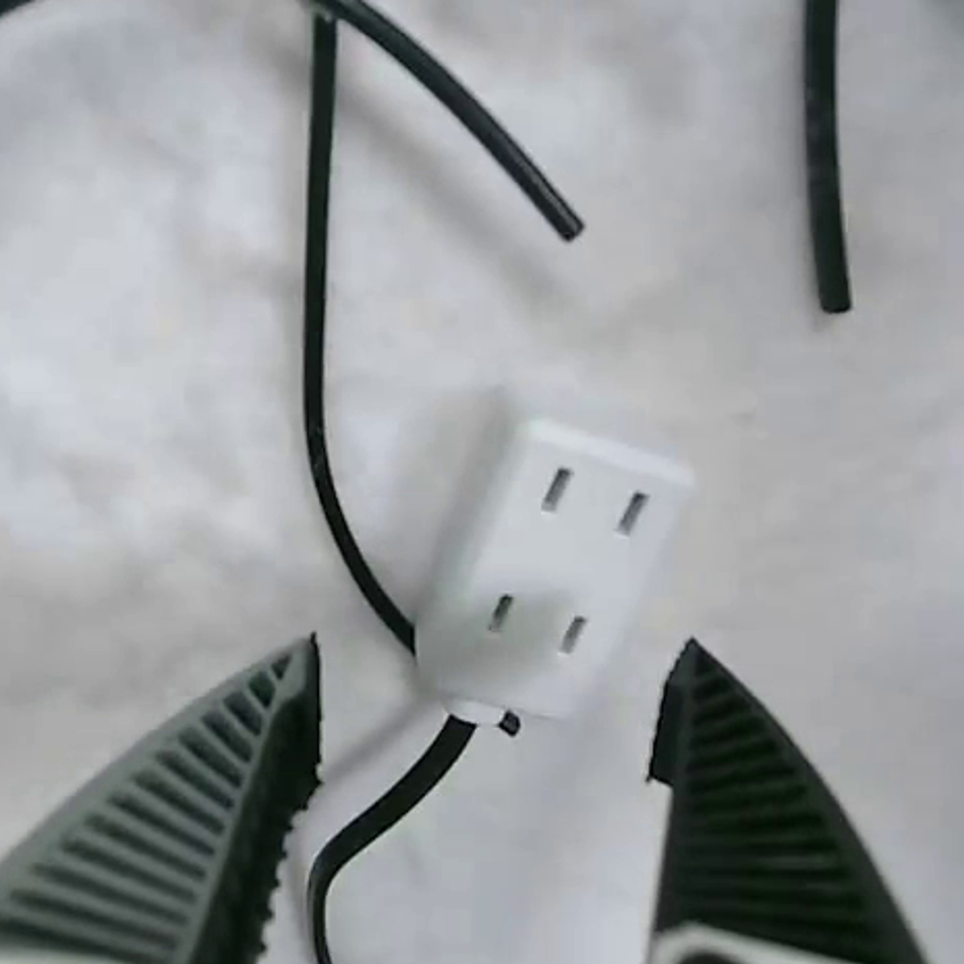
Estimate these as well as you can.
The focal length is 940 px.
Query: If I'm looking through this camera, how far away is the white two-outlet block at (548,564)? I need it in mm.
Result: 144 mm
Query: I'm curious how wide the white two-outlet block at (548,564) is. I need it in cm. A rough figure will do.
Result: 3 cm
